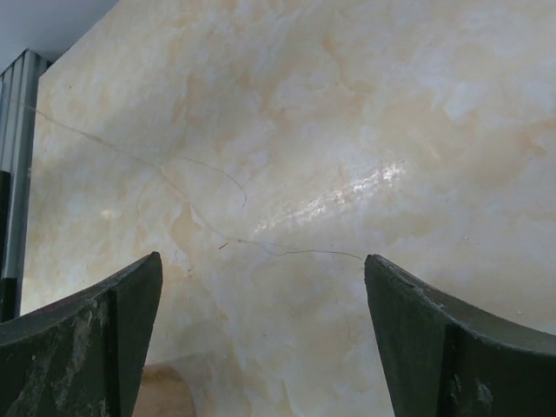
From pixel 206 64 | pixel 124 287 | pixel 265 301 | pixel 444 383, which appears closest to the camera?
pixel 444 383

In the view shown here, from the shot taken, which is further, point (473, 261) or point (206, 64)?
point (206, 64)

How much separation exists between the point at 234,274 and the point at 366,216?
97mm

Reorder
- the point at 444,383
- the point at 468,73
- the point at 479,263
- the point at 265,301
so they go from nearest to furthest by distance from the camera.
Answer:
the point at 444,383 → the point at 479,263 → the point at 468,73 → the point at 265,301

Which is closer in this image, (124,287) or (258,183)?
(124,287)

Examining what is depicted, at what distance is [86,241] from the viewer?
35.6 cm

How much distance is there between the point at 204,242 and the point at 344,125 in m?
0.128

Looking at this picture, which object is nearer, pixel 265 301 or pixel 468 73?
pixel 468 73

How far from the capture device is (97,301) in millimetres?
94

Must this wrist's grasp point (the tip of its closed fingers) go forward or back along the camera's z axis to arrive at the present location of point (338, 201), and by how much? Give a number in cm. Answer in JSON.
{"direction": "forward", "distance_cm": 7.7}

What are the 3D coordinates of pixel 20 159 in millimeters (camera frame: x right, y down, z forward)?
(-341, -65, 488)

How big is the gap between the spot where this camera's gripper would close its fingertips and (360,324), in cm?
8.2

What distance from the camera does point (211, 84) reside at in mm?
316

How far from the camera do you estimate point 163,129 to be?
1.102 ft

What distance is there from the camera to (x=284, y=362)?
0.217 m

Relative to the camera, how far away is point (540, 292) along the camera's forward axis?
0.163 metres

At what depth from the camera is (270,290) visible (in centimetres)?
23.5

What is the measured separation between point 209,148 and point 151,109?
0.099m

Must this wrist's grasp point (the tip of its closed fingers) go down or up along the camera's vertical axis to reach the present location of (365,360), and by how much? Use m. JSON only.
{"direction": "down", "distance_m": 0.057}

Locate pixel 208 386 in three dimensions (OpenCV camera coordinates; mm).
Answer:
(-45, 115, 241)

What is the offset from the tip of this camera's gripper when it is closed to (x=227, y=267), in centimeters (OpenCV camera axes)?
(-2.9, 1.9, 10.9)

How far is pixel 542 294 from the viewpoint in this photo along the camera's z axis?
16.2 cm

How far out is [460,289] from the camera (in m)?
0.179

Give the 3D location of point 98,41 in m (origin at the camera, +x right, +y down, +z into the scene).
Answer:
(-0.218, -0.203, 0.451)

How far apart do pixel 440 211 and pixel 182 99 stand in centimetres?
23.8

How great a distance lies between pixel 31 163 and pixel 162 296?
34.5cm

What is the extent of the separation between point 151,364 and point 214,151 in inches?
6.53
